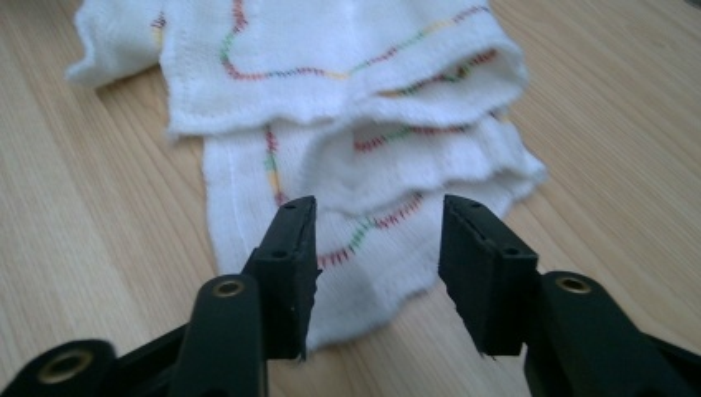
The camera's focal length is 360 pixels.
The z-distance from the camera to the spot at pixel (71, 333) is 0.11 meters.
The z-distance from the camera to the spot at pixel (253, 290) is 0.07 meters.
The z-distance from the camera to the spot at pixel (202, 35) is 0.16 meters.
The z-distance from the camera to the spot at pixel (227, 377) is 0.05 meters.
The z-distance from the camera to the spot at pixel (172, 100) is 0.16 meters.
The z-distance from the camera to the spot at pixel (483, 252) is 0.07 meters.
